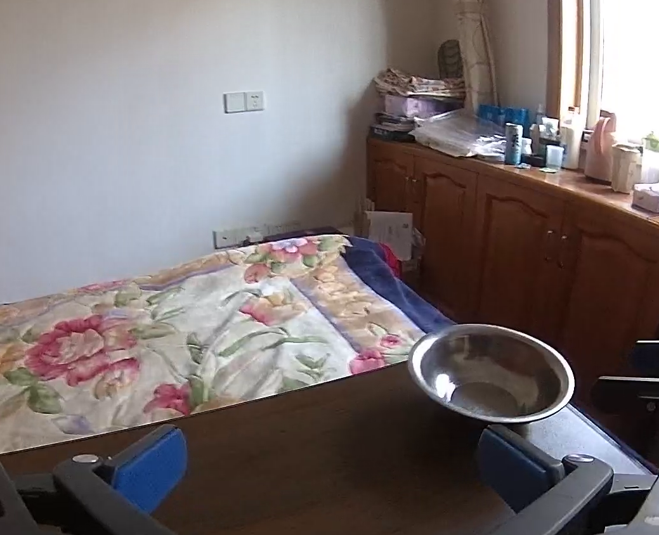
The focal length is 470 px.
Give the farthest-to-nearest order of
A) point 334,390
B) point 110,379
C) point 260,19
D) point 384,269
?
point 260,19 → point 384,269 → point 110,379 → point 334,390

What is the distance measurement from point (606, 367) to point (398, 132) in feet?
4.179

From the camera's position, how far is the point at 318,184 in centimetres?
215.0

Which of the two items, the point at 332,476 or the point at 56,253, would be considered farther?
the point at 56,253

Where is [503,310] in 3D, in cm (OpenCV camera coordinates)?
(59.5, 14.0, 154.8)

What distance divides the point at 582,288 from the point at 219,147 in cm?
147.6

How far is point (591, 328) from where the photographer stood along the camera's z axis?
120.5 cm

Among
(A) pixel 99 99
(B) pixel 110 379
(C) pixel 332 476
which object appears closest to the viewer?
(C) pixel 332 476

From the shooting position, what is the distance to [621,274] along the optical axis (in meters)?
1.089

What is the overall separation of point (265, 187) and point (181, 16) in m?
0.843

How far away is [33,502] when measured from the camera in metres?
0.077

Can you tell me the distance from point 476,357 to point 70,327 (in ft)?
3.130

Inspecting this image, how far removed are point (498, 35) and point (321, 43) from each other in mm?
756

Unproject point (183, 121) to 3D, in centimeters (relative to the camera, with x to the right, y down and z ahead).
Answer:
(-58.9, -60.6, 181.2)

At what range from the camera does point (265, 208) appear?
208.8 centimetres

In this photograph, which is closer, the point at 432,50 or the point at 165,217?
the point at 165,217

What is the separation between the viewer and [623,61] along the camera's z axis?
1407 millimetres

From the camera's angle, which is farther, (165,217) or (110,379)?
(165,217)

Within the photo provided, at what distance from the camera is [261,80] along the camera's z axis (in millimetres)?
1884

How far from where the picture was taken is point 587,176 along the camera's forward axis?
139.7cm

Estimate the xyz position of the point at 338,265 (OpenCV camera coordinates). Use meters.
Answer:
(0.024, -0.006, 1.266)

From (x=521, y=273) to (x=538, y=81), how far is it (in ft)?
2.665

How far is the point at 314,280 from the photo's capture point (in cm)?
119.6
